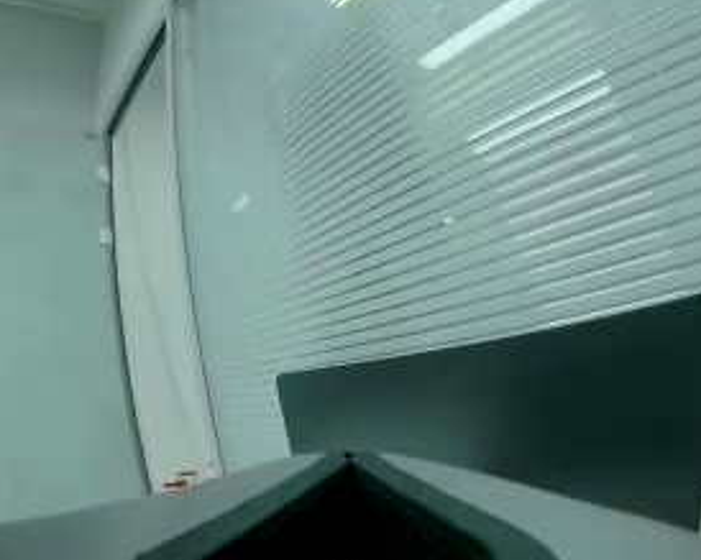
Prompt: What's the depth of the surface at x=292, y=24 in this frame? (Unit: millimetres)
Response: 737 millimeters

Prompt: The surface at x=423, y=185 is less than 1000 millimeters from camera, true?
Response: yes

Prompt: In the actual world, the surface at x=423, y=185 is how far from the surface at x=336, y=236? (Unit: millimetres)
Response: 187 millimeters

